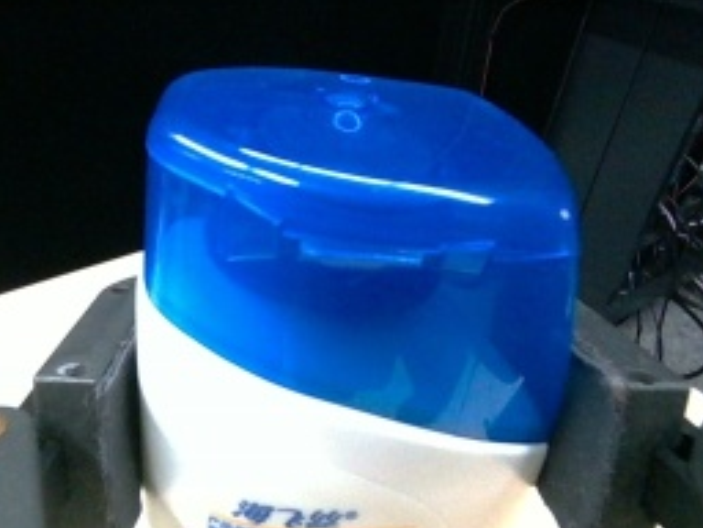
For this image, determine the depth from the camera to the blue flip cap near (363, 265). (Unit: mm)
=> The depth is 61 mm.
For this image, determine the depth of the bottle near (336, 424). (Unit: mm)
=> The depth is 66 mm.
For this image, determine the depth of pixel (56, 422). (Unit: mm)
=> The depth is 66 mm.
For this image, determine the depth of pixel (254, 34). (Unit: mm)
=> The depth is 925 mm.
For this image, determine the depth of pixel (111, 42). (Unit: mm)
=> The depth is 782 mm.
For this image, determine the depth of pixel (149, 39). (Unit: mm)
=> The depth is 816 mm.
